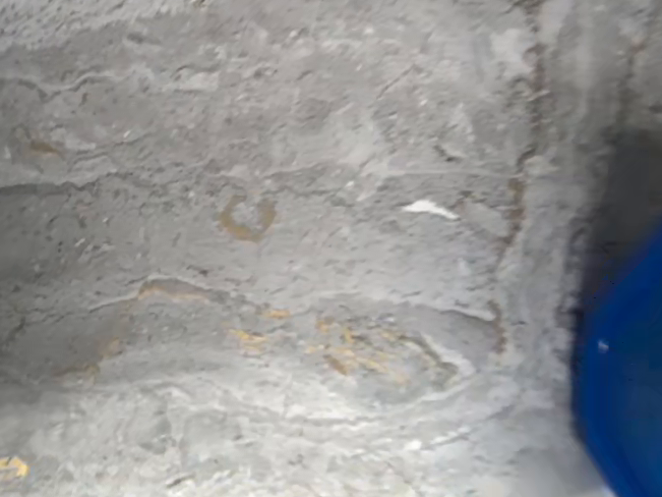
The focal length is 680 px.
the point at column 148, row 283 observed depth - 0.17 m
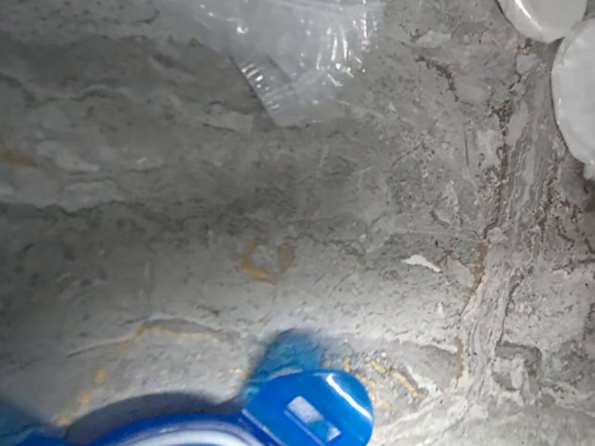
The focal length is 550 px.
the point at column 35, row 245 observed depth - 0.14 m
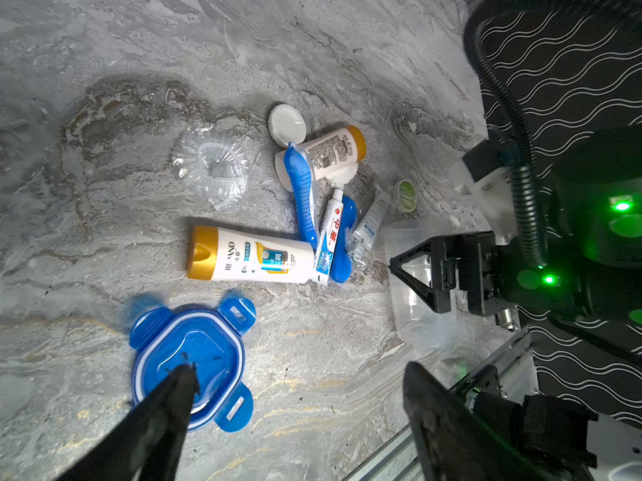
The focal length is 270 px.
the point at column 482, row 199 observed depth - 0.24 m
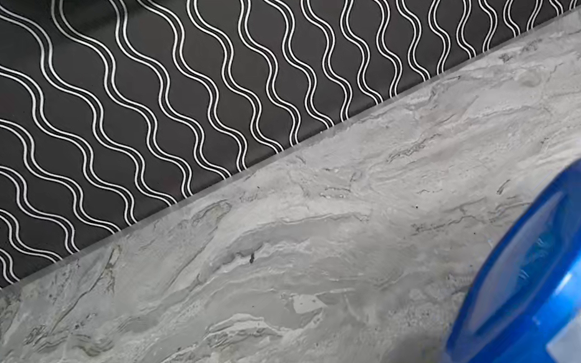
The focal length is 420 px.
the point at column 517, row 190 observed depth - 0.40 m
